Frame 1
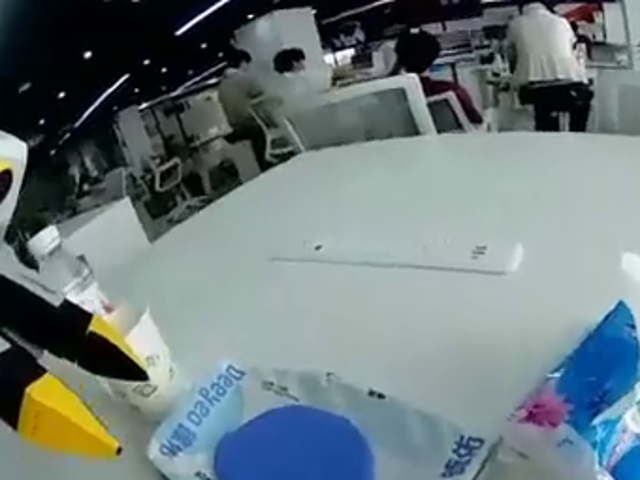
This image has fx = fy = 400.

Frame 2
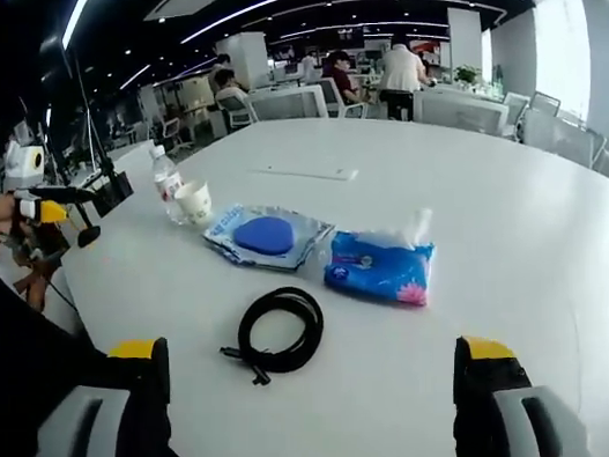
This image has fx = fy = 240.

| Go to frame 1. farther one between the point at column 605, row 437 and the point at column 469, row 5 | The point at column 469, row 5 |
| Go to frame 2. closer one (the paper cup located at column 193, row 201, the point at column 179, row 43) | The paper cup located at column 193, row 201 |
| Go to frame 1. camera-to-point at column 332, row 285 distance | 0.413 m |
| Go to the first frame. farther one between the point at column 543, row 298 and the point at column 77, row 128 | The point at column 77, row 128 |
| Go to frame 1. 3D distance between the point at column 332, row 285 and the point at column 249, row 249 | 0.215 m |
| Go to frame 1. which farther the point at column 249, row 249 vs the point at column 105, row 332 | The point at column 249, row 249 |
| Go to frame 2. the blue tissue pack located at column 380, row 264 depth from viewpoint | 0.291 m |
